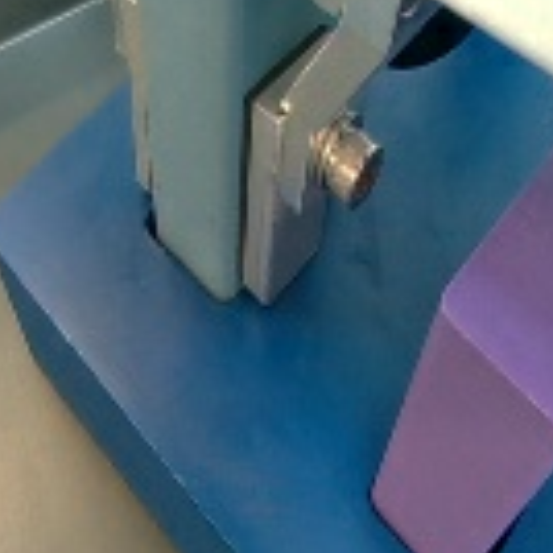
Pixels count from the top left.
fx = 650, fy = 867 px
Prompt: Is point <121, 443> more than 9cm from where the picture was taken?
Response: yes

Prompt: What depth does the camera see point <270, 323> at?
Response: 14.2cm

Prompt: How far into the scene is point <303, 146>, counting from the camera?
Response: 11.4cm

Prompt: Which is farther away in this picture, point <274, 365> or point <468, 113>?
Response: point <468, 113>

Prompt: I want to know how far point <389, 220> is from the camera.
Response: 15.7cm

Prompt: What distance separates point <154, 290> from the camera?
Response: 14.5cm

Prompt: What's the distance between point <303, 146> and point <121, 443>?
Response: 7.2cm

